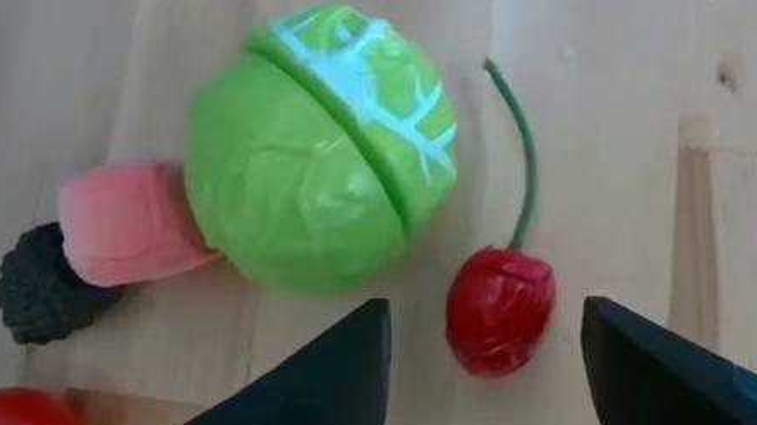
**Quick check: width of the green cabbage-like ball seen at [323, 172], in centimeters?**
I'd say 4.6 cm.

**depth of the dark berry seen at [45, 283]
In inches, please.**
Maybe 4.5 in.

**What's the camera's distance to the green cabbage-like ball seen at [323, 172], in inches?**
3.7 in from the camera.

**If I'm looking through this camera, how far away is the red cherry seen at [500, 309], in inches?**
Close to 4.2 in.

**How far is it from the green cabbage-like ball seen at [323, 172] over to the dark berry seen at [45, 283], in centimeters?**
Best guess: 6.9 cm.

